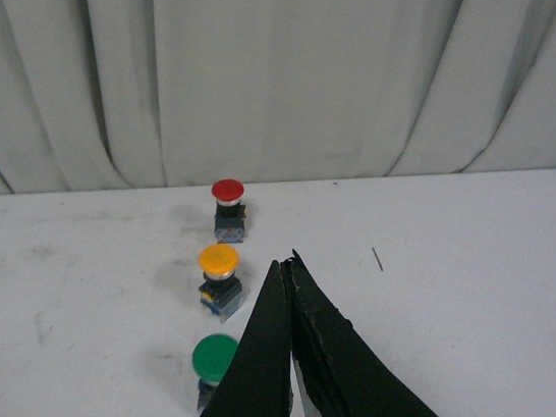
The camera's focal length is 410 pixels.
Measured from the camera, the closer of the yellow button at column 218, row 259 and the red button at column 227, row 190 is the yellow button.
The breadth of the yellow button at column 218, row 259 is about 1.4 in.
